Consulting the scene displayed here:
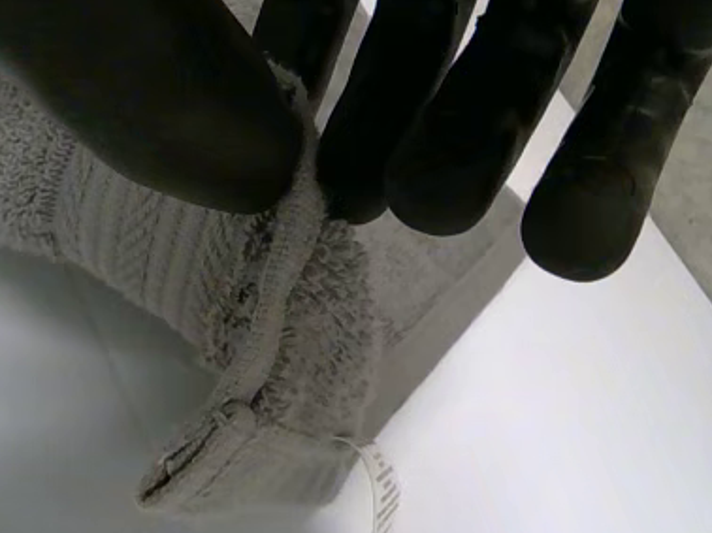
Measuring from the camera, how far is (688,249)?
627mm

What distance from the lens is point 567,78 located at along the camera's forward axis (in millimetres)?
668

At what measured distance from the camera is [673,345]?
0.530 metres

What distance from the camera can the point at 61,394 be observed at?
0.613 ft

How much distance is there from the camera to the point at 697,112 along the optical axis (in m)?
0.610

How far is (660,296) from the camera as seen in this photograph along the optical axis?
56.6 centimetres

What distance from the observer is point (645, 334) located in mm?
504

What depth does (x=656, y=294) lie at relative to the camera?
22.15 inches
